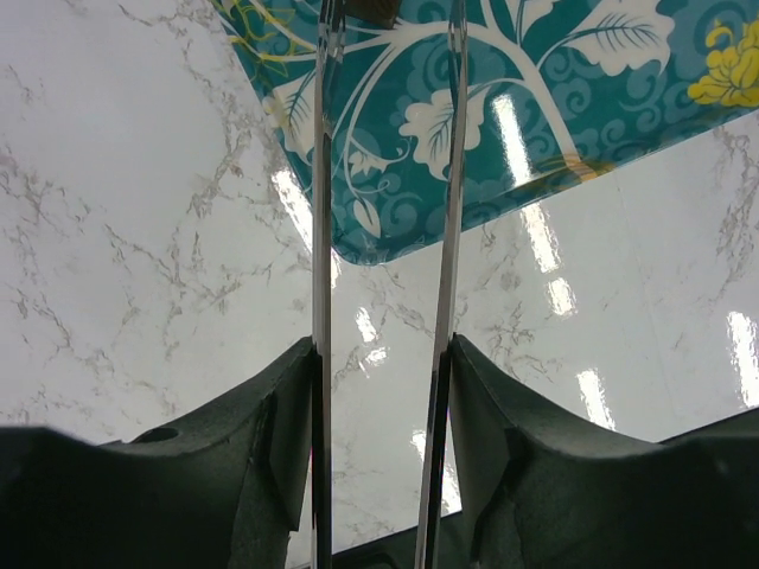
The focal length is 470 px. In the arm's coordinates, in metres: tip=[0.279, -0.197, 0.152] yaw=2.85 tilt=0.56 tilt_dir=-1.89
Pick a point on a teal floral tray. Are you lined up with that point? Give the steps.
Teal floral tray: at (584, 85)
Where the gripper would land: (379, 248)
Error right in the image ≈ 0.112 m
Error up in the image ≈ 0.089 m
Image right, in the arm's axes = (cos(yaw), sin(yaw)) = (cos(2.85), sin(2.85)) = (-0.958, 0.287)
Image up, in the arm's axes = (-sin(yaw), cos(yaw)) = (-0.287, -0.958)
Move = error right * image right + error up * image up = 0.112 * (-0.958, 0.287) + 0.089 * (-0.287, -0.958) = (-0.133, -0.053) m
Target = tip + move = (0.279, -0.197) + (-0.133, -0.053) = (0.146, -0.250) m
Length of the move = sqrt((-0.133)^2 + (-0.053)^2) = 0.143 m
Lined up (within 0.02 m)? 0.143 >= 0.02, so no
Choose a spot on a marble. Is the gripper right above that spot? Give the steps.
Marble: at (157, 218)
Where the gripper would land: (379, 248)
Error right in the image ≈ -0.132 m
Error up in the image ≈ 0.018 m
Image right, in the arm's axes = (cos(yaw), sin(yaw)) = (cos(2.85), sin(2.85)) = (-0.958, 0.287)
Image up, in the arm's axes = (-sin(yaw), cos(yaw)) = (-0.287, -0.958)
Move = error right * image right + error up * image up = -0.132 * (-0.958, 0.287) + 0.018 * (-0.287, -0.958) = (0.121, -0.055) m
Target = tip + move = (0.279, -0.197) + (0.121, -0.055) = (0.400, -0.252) m
Length of the move = sqrt(0.121^2 + (-0.055)^2) = 0.133 m
Lined up (within 0.02 m)? 0.133 >= 0.02, so no
